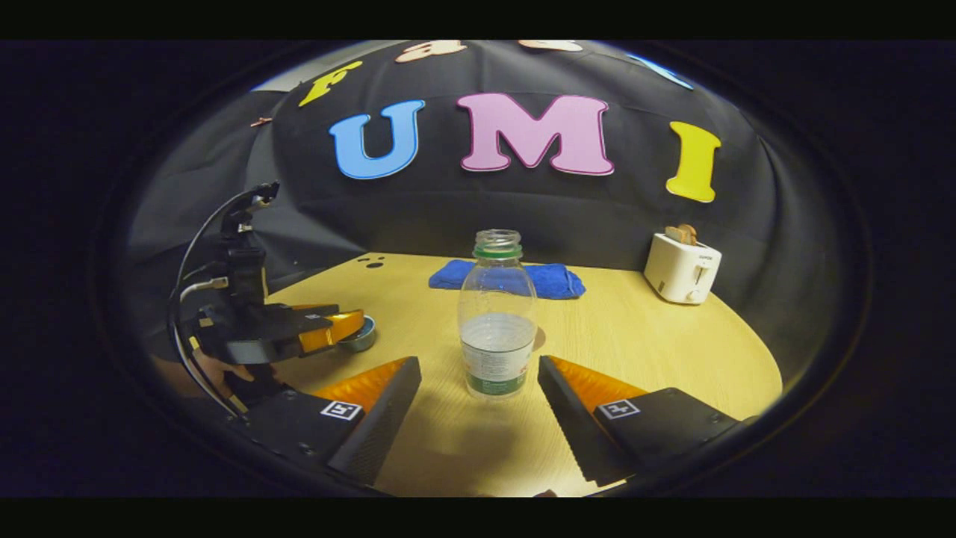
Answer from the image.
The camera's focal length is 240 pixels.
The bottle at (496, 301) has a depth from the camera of 7.3 in.
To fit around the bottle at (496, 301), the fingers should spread 2.5 in.
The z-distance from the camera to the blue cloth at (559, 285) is 21.9 in.
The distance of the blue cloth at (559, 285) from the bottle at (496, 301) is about 16.2 in.
